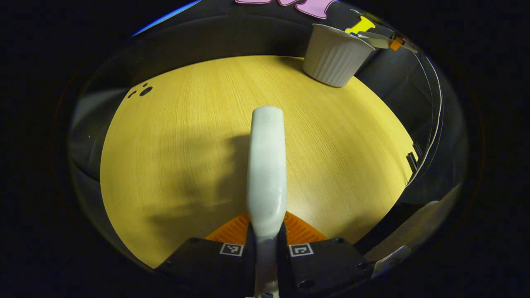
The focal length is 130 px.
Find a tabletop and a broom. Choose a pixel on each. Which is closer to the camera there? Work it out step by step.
Tabletop: at (174, 136), depth: about 20.2 cm
Broom: at (267, 165), depth: about 11.1 cm
Depths: 11.1 < 20.2
Answer: broom
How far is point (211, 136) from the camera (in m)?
0.214
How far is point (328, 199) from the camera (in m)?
0.194
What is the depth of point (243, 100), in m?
0.261
